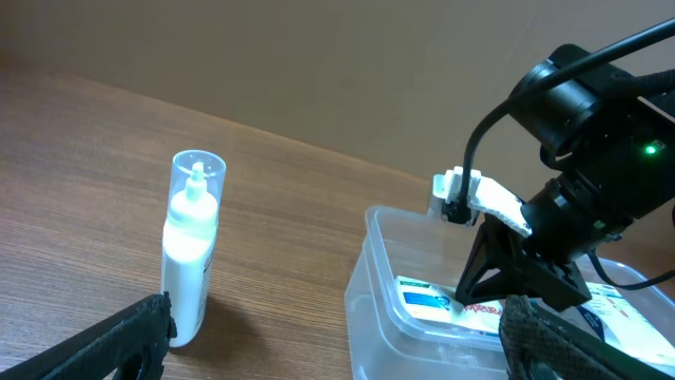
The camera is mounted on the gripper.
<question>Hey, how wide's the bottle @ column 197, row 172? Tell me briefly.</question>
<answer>The true width of the bottle @ column 197, row 172 is 2.8 centimetres.</answer>
